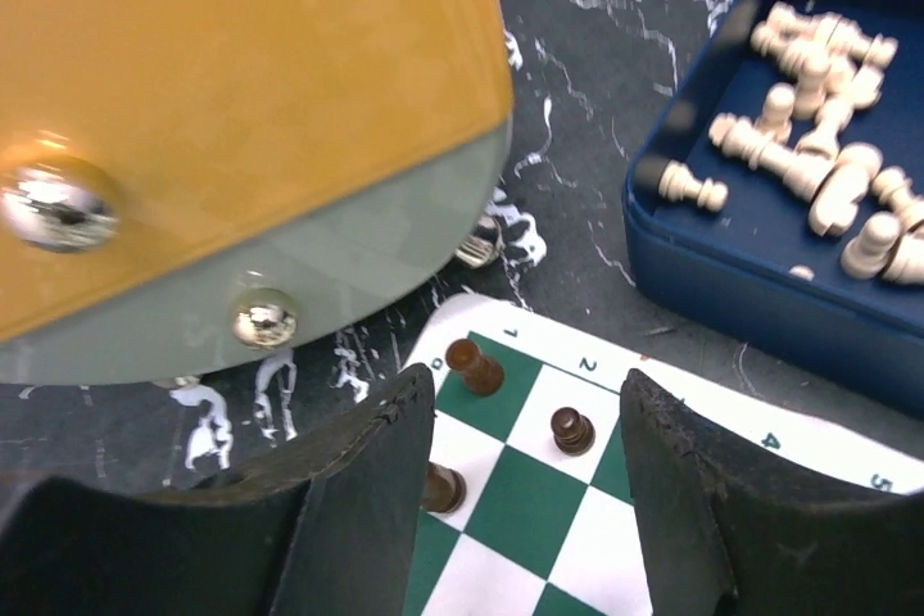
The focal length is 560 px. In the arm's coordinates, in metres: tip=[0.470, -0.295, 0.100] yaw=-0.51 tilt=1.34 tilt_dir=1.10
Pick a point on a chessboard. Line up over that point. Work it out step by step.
Chessboard: at (530, 552)
Going straight down, the gripper lands at: (555, 427)
Offset right in the picture ≈ -0.015 m
Offset up in the picture ≈ -0.039 m
Picture right, in the arm's axes = (cos(yaw), sin(yaw)) = (cos(-0.51), sin(-0.51)) = (0.873, -0.488)
Picture up, in the arm's axes = (-sin(yaw), cos(yaw)) = (0.488, 0.873)
Move = offset right × picture right + offset up × picture up = -0.015 × (0.873, -0.488) + (-0.039) × (0.488, 0.873) = (-0.032, -0.027) m
Goal = tip + move = (0.470, -0.295) + (-0.032, -0.027) = (0.438, -0.322) m
Distance to move = √((-0.032)² + (-0.027)²) = 0.042 m
Lined up to begin with (within 0.02 m)? 0.042 ≥ 0.02, so no
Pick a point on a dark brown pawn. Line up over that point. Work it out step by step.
Dark brown pawn: at (478, 366)
Going straight down, the gripper lands at: (555, 427)
Offset right in the picture ≈ -0.030 m
Offset up in the picture ≈ 0.025 m
Picture right, in the arm's axes = (cos(yaw), sin(yaw)) = (cos(-0.51), sin(-0.51)) = (0.873, -0.488)
Picture up, in the arm's axes = (-sin(yaw), cos(yaw)) = (0.488, 0.873)
Move = offset right × picture right + offset up × picture up = -0.030 × (0.873, -0.488) + 0.025 × (0.488, 0.873) = (-0.014, 0.036) m
Goal = tip + move = (0.470, -0.295) + (-0.014, 0.036) = (0.456, -0.259) m
Distance to move = √((-0.014)² + 0.036²) = 0.039 m
Lined up to begin with (within 0.02 m)? 0.039 ≥ 0.02, so no
